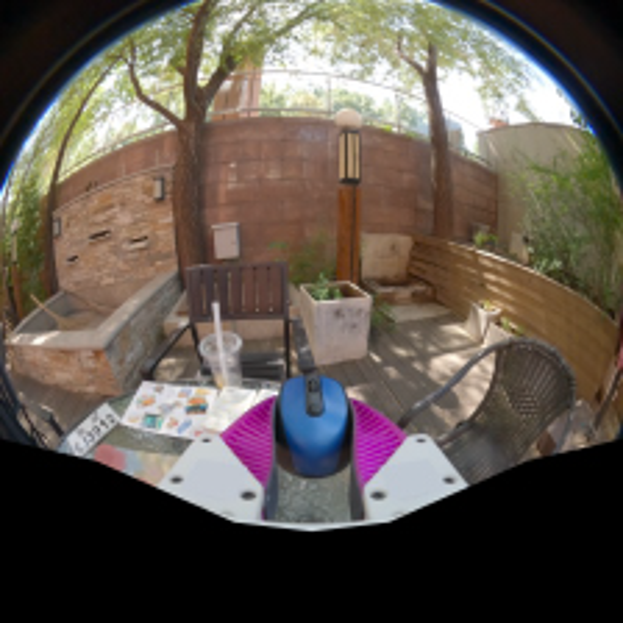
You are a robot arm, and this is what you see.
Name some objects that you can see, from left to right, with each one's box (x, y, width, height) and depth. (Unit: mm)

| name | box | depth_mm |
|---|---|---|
| illustrated paper menu | [122, 381, 95, 58] | 413 |
| brown wooden chair | [142, 261, 150, 120] | 1092 |
| clear plastic cup | [200, 331, 42, 58] | 475 |
| illustrated paper menu | [203, 387, 56, 44] | 422 |
| gray wall box | [211, 222, 28, 37] | 2886 |
| white square planter | [300, 281, 73, 83] | 1710 |
| lamp post | [334, 108, 28, 176] | 1955 |
| small potted plant | [464, 300, 37, 42] | 1979 |
| small potted plant | [473, 231, 25, 19] | 2628 |
| white square planter | [484, 323, 28, 25] | 1823 |
| small potted plant | [487, 317, 39, 28] | 1892 |

